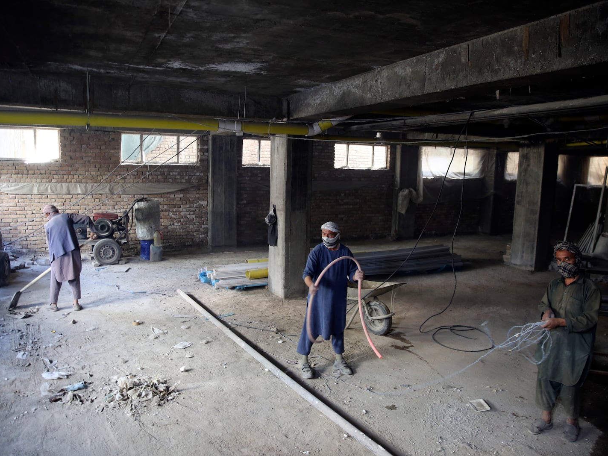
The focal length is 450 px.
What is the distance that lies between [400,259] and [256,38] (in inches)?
262

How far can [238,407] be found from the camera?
13.6 ft

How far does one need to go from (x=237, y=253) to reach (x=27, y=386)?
22.8 feet

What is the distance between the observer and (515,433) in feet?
12.7

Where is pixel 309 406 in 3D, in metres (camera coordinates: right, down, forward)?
(0.05, 1.65, 4.18)

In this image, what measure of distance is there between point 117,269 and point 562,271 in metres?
8.18

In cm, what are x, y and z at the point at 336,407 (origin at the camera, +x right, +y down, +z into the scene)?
(30, 166, 420)

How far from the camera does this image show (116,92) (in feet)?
18.5

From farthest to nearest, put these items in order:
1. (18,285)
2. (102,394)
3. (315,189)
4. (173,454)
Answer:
(315,189) → (18,285) → (102,394) → (173,454)

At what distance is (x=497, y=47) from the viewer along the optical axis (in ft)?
11.5

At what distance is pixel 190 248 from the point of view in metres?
11.6

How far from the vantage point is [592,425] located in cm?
405

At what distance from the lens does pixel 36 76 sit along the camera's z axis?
5.22 meters

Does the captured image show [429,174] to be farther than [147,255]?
Yes

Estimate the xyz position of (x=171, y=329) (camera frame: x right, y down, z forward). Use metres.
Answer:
(-1.77, 1.36, 6.01)

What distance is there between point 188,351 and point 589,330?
406cm

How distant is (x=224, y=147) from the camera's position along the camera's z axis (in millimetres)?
11445

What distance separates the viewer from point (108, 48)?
3.97 meters

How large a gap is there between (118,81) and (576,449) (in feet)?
19.7

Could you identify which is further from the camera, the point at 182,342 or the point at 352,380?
the point at 182,342

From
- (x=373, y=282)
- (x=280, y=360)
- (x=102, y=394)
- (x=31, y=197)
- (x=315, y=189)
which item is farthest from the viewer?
(x=315, y=189)

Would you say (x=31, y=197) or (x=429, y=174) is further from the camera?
(x=429, y=174)

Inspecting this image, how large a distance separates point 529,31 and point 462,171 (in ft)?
37.7
